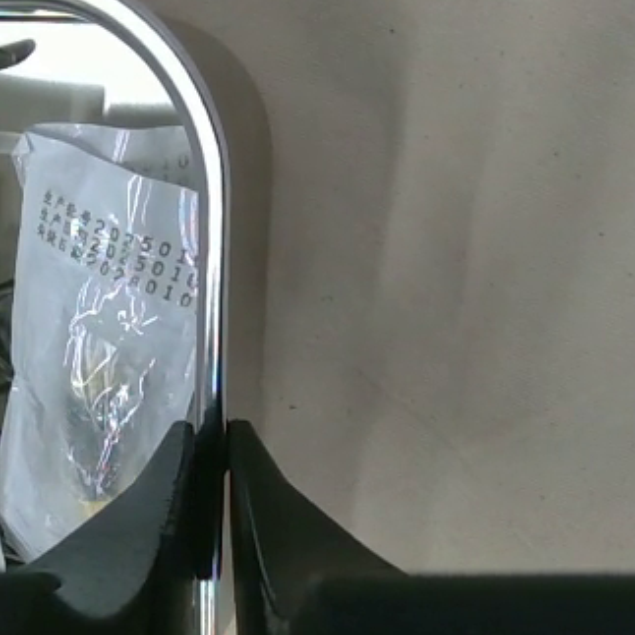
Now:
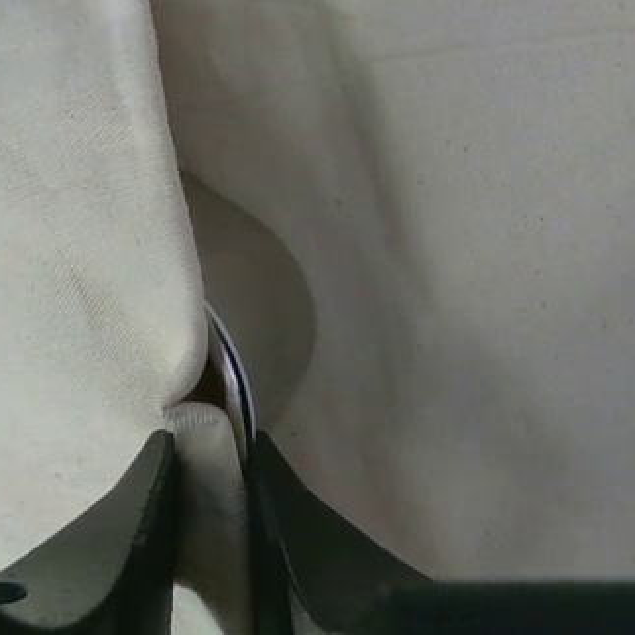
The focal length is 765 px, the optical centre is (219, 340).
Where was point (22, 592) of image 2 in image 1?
on the gripper
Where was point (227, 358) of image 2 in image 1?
moved
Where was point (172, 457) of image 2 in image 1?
on the gripper
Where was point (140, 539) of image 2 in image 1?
on the gripper
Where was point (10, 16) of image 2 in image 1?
out of view
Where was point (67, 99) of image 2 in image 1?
out of view
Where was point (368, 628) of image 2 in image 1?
on the gripper
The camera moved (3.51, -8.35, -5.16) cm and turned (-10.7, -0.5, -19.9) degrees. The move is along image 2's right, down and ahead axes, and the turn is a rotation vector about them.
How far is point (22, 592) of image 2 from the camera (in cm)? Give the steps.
Same point in image 1: it moves with the camera, so can't triangulate
Estimated depth ≈ 7.4 cm
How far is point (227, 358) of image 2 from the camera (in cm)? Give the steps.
Same point in image 1: it moved, so can't triangulate
Estimated depth ≈ 14.0 cm
